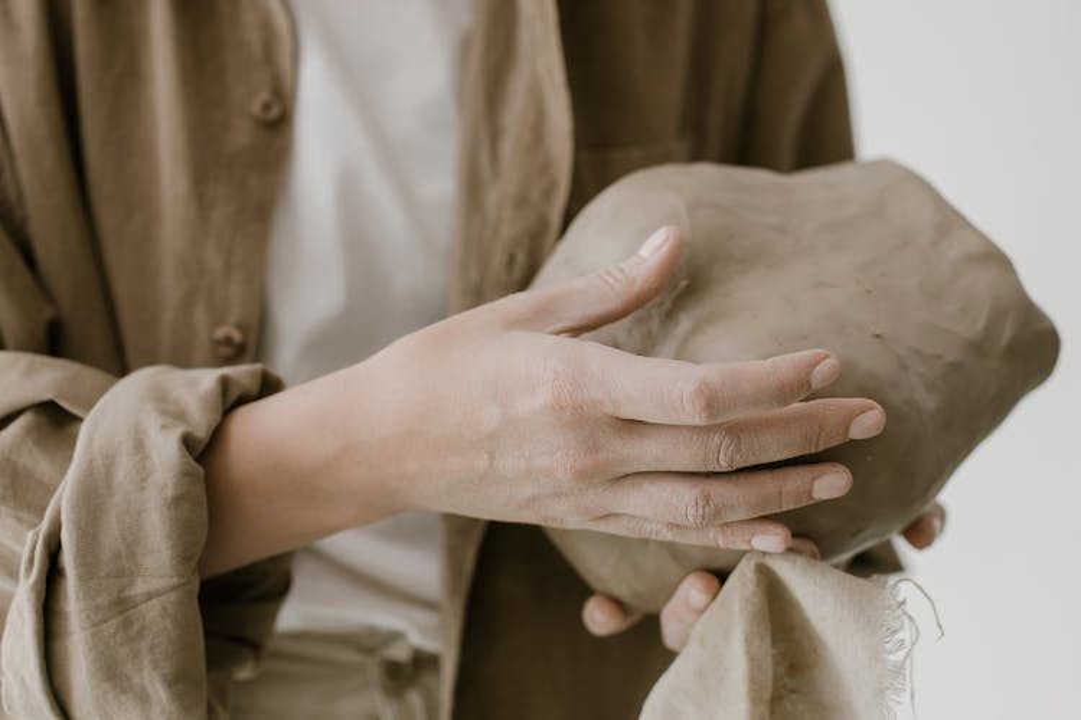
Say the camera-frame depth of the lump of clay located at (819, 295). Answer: Roughly 726 millimetres.
